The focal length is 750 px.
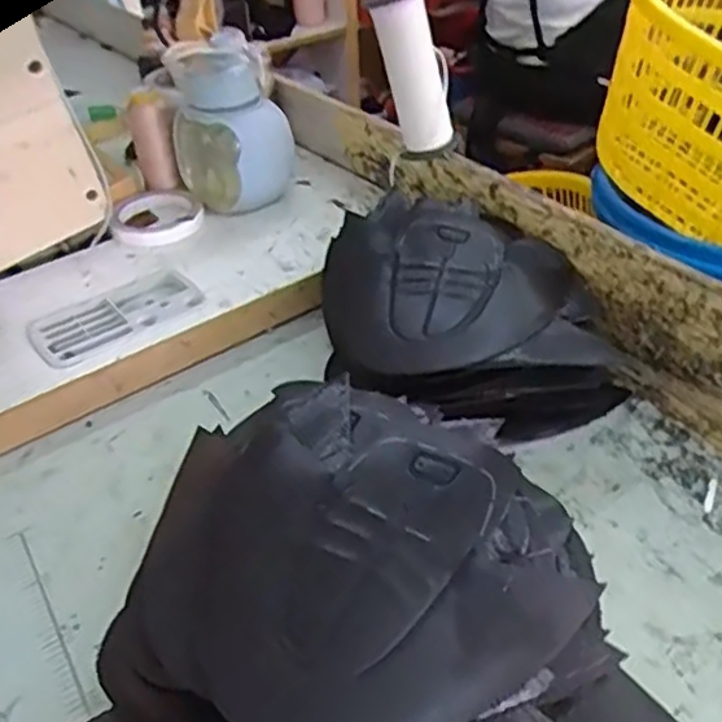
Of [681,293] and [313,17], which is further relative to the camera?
[313,17]

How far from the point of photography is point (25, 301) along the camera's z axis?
695 mm

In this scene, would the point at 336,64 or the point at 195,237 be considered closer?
the point at 195,237

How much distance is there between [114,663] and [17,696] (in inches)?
2.90

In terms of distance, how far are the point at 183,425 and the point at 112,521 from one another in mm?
103

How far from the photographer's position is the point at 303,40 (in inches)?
67.85

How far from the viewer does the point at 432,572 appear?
37.7cm

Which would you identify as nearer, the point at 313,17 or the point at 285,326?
the point at 285,326

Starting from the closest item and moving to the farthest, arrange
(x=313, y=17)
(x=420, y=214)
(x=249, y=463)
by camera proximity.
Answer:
1. (x=249, y=463)
2. (x=420, y=214)
3. (x=313, y=17)

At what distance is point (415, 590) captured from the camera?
1.213 feet

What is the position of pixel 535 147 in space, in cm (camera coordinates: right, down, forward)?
(33.6, -41.1, 143.7)

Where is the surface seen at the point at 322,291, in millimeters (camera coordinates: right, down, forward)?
(-36, -65, 690)

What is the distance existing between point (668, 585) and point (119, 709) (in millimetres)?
335

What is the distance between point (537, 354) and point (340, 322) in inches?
7.03

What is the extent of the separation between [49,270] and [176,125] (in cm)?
18.9

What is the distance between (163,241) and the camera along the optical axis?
2.367 ft

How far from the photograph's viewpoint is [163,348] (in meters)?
0.63

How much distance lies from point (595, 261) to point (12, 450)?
48.0 cm

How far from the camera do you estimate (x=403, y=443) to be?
43.4 cm

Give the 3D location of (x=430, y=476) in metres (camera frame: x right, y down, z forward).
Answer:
(0.039, 0.064, 0.412)

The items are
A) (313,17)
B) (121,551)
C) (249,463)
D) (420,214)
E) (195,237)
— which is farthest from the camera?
(313,17)

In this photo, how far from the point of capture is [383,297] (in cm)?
59.1

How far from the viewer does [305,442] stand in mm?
432
